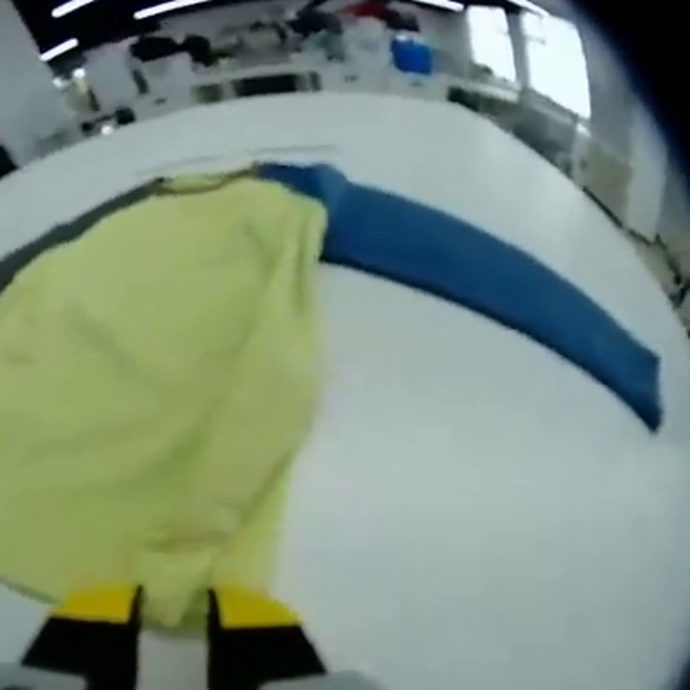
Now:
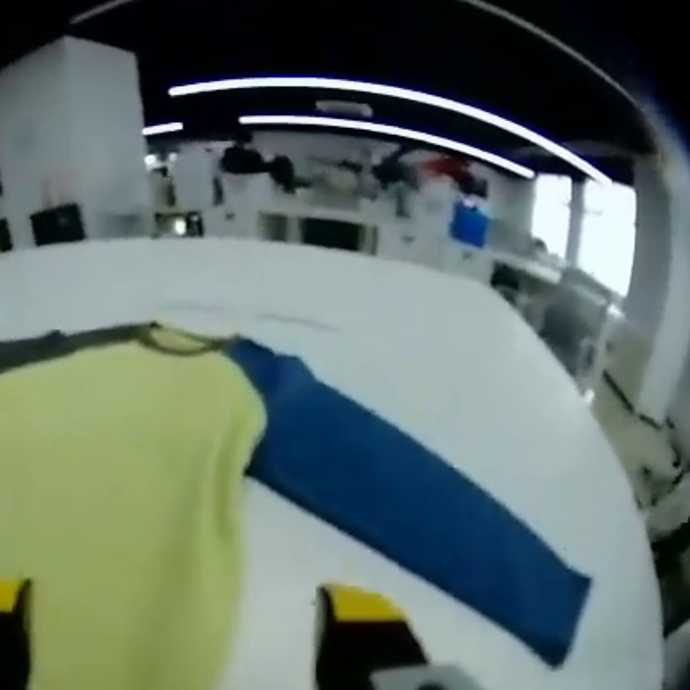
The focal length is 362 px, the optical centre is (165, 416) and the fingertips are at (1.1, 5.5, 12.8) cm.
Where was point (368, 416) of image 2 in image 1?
[415, 205]
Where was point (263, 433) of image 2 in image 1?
[326, 225]
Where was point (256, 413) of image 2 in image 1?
[313, 210]
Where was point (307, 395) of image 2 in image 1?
[354, 192]
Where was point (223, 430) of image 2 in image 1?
[285, 232]
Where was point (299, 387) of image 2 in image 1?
[342, 187]
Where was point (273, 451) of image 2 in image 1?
[341, 237]
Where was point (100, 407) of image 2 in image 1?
[146, 259]
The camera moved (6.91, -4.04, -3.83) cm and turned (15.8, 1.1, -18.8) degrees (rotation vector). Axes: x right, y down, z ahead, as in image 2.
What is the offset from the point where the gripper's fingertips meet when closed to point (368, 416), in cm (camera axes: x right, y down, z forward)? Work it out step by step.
Same point in image 1: (415, 205)
Lens distortion: too large to triangulate
Depth ≈ 29.1 cm
Right of the camera ≈ 18.3 cm
Down from the camera ≈ 0.0 cm
From the fingertips = (right, down, depth) − fingertips = (18.3, 0.0, 29.1) − (1.1, 5.5, 12.8) = (17.2, -5.5, 16.3) cm
Between the fingers? no
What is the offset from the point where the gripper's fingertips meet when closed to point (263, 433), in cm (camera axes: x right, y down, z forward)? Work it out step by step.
Same point in image 1: (326, 225)
Lens distortion: too large to triangulate
Depth ≈ 27.9 cm
Right of the camera ≈ 7.7 cm
Down from the camera ≈ 1.4 cm
From the fingertips = (right, down, depth) − fingertips = (7.7, 1.4, 27.9) − (1.1, 5.5, 12.8) = (6.6, -4.1, 15.1) cm
Between the fingers? no
